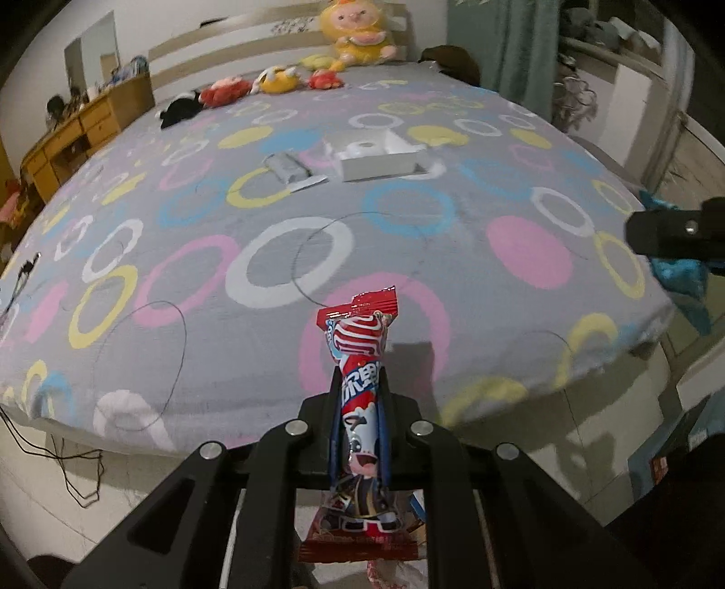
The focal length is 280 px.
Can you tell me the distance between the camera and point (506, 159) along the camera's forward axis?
364 millimetres

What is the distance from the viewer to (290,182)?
0.968ft

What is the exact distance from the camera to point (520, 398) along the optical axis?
0.181 m

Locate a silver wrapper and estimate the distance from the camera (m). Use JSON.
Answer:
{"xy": [290, 170], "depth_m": 0.301}

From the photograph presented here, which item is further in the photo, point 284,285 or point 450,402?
point 284,285

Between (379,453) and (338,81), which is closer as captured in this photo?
(379,453)

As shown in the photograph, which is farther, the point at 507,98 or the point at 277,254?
the point at 507,98

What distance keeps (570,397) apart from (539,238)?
59.8 centimetres

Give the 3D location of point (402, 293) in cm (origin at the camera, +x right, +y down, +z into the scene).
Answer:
(3.1, -0.8, 19.9)

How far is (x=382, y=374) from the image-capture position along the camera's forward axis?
0.106 m

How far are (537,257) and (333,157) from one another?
0.858 feet

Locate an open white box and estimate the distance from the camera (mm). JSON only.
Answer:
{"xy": [381, 159], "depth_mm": 292}

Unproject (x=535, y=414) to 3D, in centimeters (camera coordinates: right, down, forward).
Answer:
(43.7, 27.3, 55.2)

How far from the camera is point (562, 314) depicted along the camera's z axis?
0.190 meters

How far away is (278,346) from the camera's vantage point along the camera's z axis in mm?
176

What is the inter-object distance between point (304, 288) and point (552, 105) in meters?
1.369

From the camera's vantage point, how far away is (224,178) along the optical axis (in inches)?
12.69

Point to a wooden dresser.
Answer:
(77,136)

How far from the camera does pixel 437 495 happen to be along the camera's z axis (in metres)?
0.051

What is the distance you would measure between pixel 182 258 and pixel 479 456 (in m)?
0.277

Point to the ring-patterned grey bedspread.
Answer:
[281, 254]
